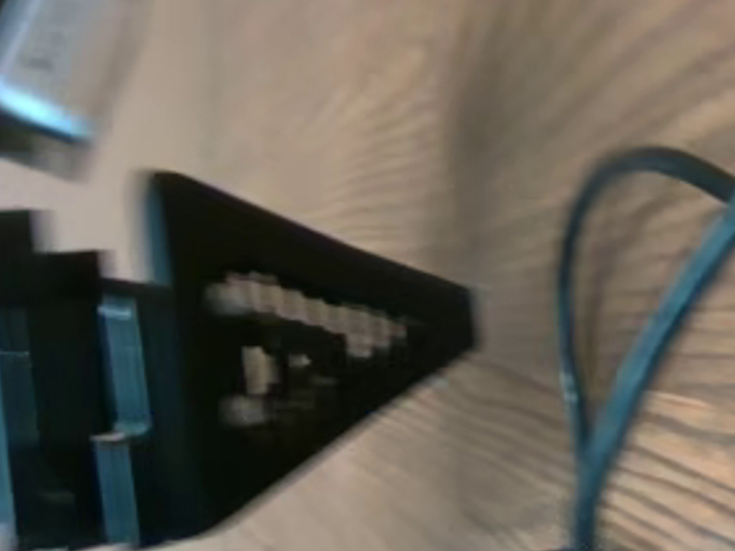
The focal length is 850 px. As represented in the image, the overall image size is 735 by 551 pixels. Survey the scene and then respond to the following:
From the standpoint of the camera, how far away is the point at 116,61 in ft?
0.675

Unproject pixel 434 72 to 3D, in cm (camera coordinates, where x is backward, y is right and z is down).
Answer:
(-32.6, 2.6, -7.7)

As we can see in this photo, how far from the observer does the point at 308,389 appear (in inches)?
6.85

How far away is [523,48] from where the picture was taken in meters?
0.262

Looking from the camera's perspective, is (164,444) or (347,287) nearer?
(164,444)

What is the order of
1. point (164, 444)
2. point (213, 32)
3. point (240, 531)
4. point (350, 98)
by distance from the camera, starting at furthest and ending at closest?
point (213, 32), point (240, 531), point (350, 98), point (164, 444)

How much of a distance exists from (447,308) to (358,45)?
0.246m

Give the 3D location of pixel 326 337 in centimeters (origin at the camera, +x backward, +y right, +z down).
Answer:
(-17.9, -0.8, 1.3)

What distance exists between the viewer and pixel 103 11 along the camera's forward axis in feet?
0.660

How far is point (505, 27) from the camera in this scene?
0.895 feet

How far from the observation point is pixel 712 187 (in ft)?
0.593

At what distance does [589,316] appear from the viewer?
0.229 metres

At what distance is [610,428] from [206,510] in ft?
0.368

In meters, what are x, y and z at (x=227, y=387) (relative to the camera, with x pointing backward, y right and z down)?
(-0.162, -0.025, 0.020)

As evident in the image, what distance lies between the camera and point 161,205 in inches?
6.26

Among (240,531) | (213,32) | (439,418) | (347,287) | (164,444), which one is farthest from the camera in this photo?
(213,32)

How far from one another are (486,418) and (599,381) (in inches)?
2.79

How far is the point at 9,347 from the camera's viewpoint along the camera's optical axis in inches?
6.47

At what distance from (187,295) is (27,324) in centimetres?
3.0

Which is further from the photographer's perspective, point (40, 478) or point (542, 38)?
point (542, 38)

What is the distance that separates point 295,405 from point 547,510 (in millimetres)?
114

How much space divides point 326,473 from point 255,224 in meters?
0.322

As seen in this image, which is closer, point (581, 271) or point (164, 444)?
point (164, 444)
